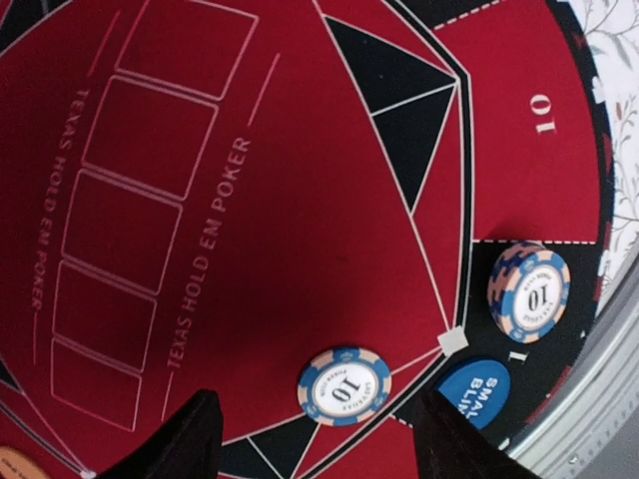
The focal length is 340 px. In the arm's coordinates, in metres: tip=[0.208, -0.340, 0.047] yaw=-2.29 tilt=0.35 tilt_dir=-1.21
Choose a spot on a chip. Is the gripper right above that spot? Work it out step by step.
Chip: pixel (344, 384)
Where the gripper would land: (303, 354)
Offset right in the image ≈ 0.017 m
Offset up in the image ≈ -0.015 m
Image right, in the arm's axes = (cos(yaw), sin(yaw)) = (cos(-2.29), sin(-2.29)) = (-0.659, -0.752)
Image up, in the arm's axes = (-sin(yaw), cos(yaw)) = (0.752, -0.659)
Move = offset right × image right + offset up × image up = 0.017 × (-0.659, -0.752) + (-0.015) × (0.752, -0.659) = (-0.022, -0.003) m
Goal = tip + move = (0.208, -0.340) + (-0.022, -0.003) = (0.186, -0.343) m
Length of the move = √((-0.022)² + (-0.003)²) = 0.022 m
Lined up (within 0.02 m)? 0.022 ≥ 0.02, so no
